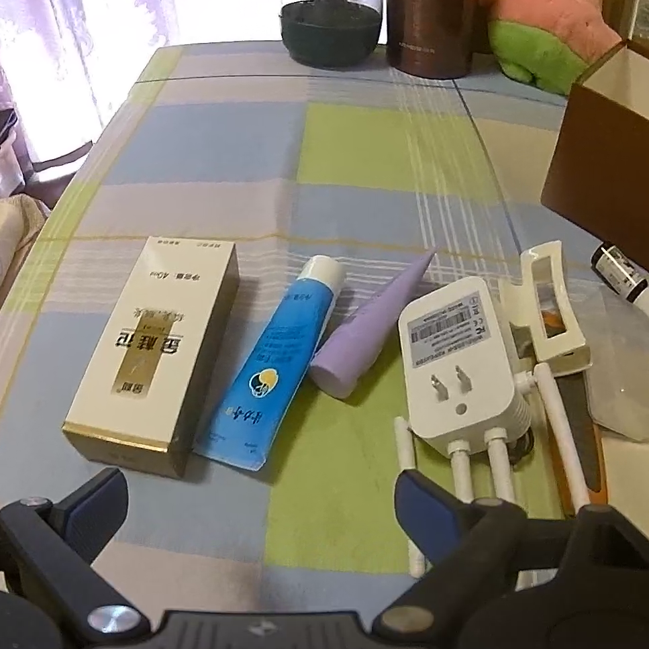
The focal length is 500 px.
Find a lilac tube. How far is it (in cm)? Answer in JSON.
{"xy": [370, 331], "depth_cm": 27.0}
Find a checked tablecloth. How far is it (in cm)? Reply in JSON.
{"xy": [343, 130], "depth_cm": 44.0}
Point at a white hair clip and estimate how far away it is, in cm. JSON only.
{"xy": [547, 311], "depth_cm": 26.3}
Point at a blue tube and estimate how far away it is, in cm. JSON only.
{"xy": [272, 372], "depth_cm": 27.5}
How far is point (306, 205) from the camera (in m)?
0.377
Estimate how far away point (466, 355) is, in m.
0.232
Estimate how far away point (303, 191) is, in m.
0.387
